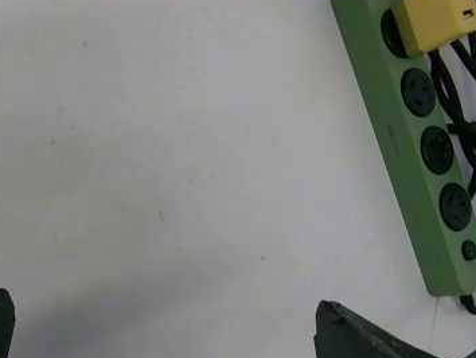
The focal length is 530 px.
(1) Which way is the yellow adapter at <441, 8>, left or right of the gripper jaws?
Solution: right
(2) Which way should the end effector shift to line up with the green power strip at <421, 137>, left or right?
Solution: right
(3) How far does the camera sit from the yellow adapter at <441, 8>?
Solution: ~0.342 metres
(4) how far in front of the tool tip is the green power strip at <421, 137>, along the approach
Solution: ~0.225 metres
